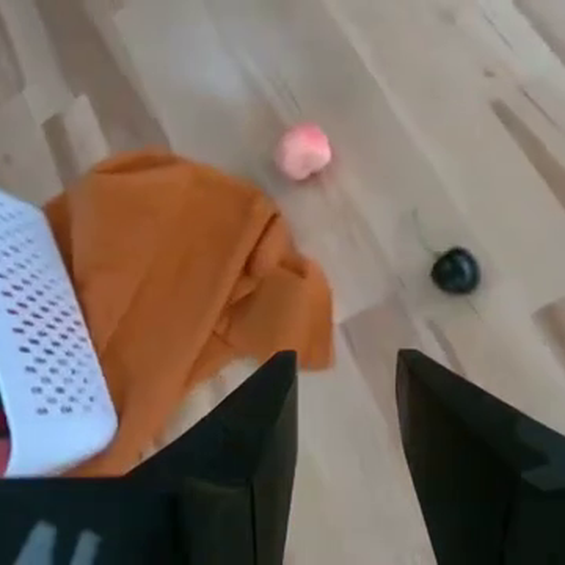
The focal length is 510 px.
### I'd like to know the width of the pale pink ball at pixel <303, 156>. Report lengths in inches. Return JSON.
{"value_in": 1.2}

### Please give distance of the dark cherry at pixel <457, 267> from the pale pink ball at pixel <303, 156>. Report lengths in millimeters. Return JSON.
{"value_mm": 107}

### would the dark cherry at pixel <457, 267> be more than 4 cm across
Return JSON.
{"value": false}

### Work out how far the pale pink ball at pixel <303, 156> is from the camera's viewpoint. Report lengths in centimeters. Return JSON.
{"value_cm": 29.0}

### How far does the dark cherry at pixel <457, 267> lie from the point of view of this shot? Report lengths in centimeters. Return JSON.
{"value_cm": 25.6}

